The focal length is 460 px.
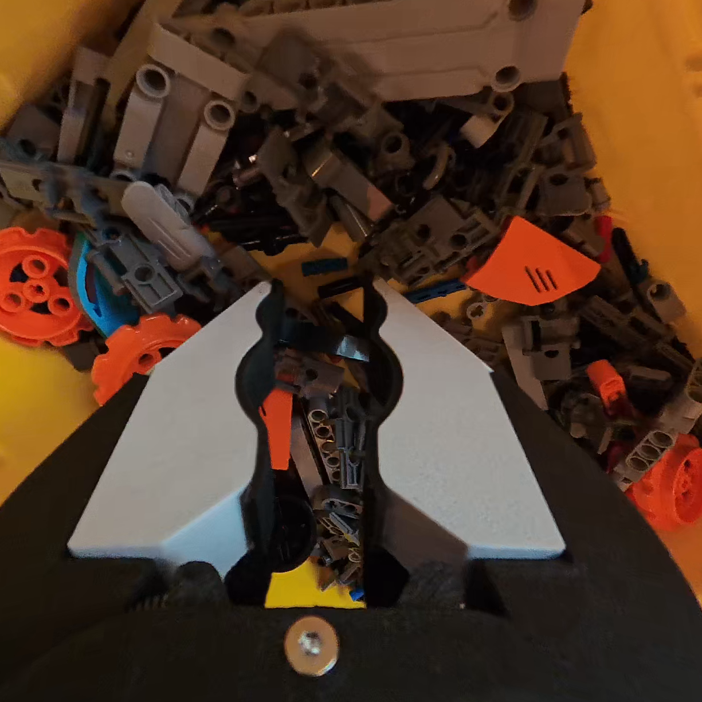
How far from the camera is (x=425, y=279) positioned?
0.521 ft

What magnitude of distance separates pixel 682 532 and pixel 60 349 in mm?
258

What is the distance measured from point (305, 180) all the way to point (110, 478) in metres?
0.085

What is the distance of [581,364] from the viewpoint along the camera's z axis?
17.1cm

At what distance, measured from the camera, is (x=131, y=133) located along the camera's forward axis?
110mm

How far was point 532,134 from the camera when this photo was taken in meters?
0.123

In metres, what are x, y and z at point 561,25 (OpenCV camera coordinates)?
(0.044, -0.070, 0.096)

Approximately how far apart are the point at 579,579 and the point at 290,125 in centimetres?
11.3

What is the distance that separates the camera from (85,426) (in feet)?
0.266

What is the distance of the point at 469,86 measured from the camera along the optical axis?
10.9cm

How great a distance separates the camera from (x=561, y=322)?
157 mm

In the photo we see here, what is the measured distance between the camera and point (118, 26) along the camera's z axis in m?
0.113

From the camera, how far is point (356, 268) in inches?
5.98

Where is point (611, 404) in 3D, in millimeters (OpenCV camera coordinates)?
(92, 17, 171)

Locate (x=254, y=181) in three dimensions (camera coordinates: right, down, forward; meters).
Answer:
(-0.027, -0.048, 0.125)
